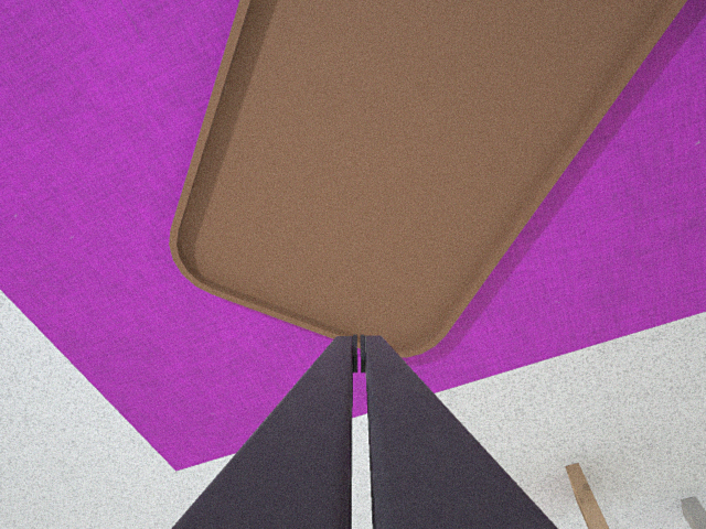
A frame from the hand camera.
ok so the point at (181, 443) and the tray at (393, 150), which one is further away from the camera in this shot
The point at (181, 443)

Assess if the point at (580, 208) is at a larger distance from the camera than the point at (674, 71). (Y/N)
Y

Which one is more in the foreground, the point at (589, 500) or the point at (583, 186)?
The point at (583, 186)

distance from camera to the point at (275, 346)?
364 millimetres

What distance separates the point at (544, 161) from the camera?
286 millimetres

